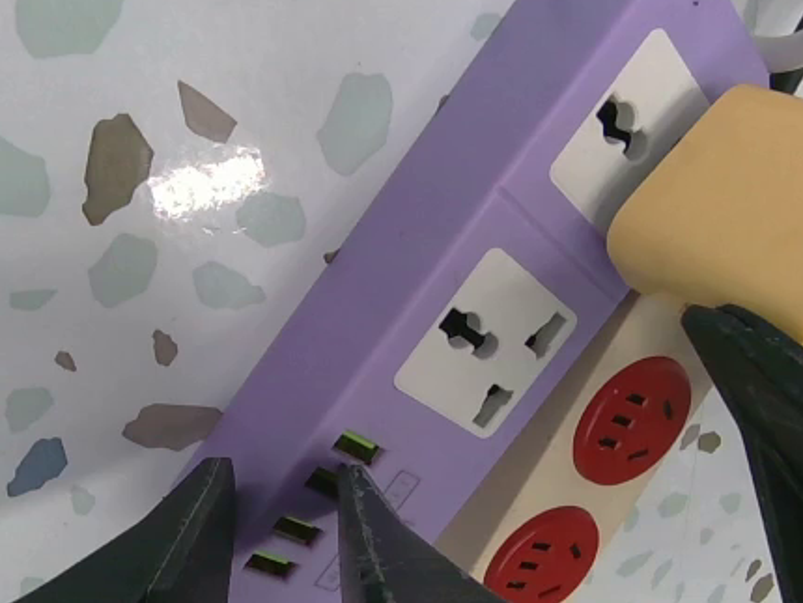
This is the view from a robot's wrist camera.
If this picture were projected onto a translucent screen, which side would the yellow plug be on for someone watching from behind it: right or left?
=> Left
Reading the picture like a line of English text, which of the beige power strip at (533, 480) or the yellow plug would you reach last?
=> The yellow plug
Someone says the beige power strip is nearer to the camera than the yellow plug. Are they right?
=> No
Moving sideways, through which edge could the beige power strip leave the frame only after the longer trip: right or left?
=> Left
